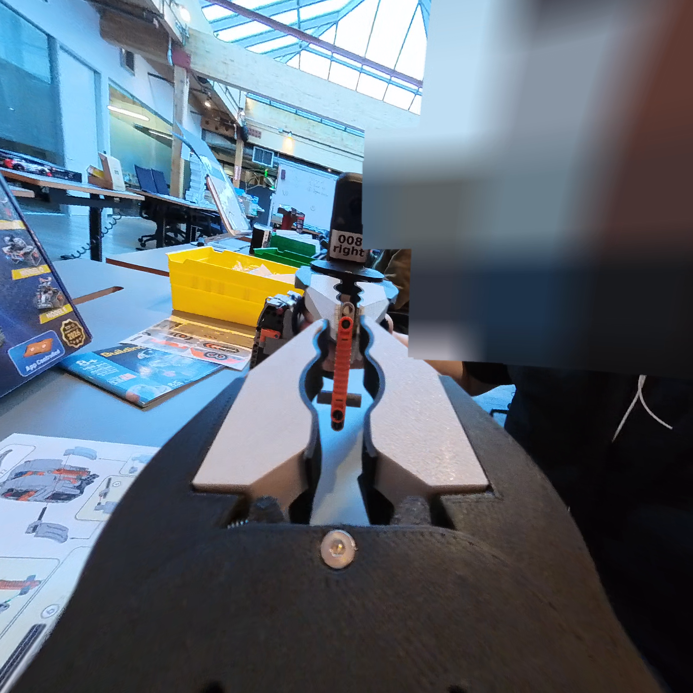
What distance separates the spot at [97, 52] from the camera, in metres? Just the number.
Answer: 4.41
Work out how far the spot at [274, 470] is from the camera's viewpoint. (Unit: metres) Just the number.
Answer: 0.07
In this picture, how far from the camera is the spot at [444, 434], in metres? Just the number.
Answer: 0.08
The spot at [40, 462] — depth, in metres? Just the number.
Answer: 0.22
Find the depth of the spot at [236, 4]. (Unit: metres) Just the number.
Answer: 4.38
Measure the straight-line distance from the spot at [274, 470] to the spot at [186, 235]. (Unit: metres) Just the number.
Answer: 5.50
